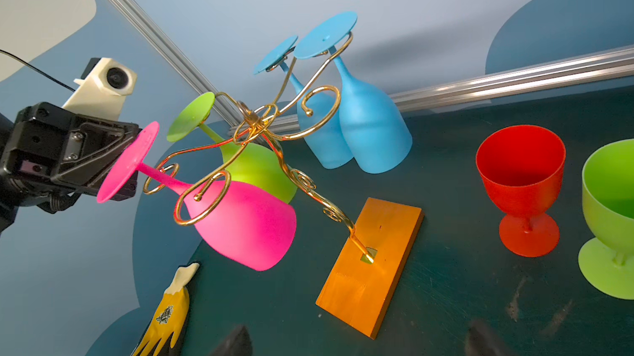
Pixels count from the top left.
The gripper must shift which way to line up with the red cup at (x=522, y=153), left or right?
right
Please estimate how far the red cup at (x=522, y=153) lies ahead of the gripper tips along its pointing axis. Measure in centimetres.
~26.2 cm
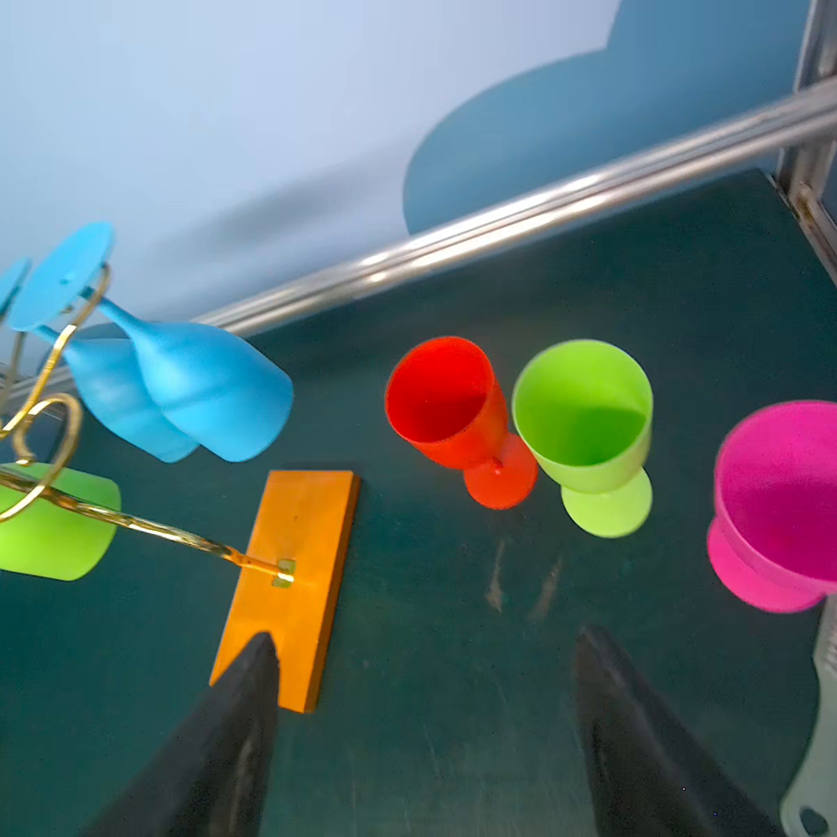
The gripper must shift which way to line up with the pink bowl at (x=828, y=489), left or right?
right
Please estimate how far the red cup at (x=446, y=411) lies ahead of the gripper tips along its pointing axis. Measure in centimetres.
~29.3 cm
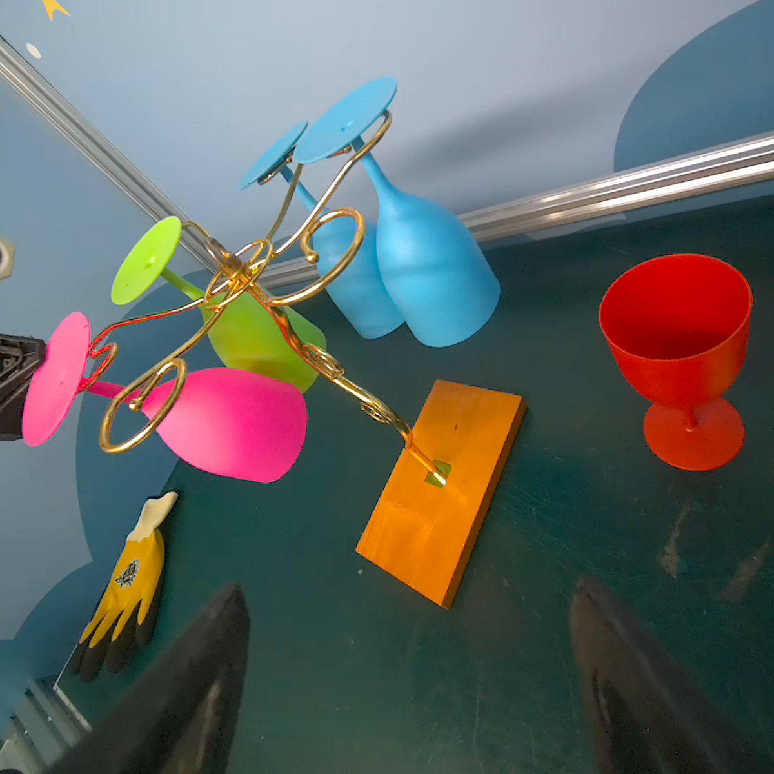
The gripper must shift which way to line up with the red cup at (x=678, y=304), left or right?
right
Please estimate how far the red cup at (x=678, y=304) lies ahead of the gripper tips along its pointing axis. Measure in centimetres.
~24.4 cm
